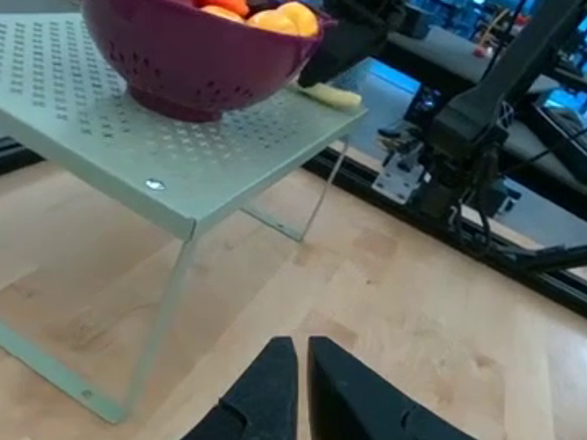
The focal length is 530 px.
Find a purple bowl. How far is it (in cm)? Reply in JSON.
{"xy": [188, 54], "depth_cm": 27.2}
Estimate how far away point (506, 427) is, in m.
0.435
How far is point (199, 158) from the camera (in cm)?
28.4
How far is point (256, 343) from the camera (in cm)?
41.5
